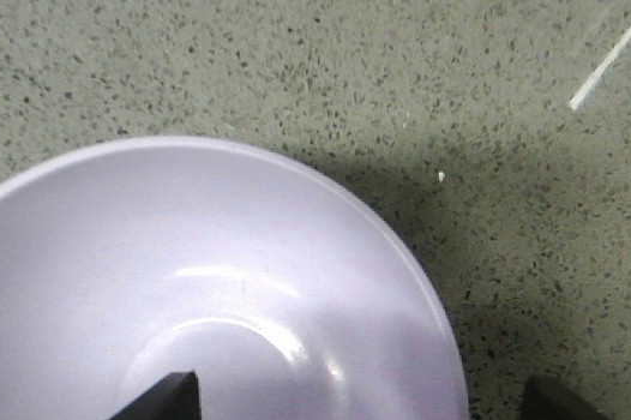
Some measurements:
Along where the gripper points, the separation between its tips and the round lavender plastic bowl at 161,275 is 6 cm.
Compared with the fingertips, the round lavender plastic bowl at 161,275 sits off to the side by 6 cm to the left.
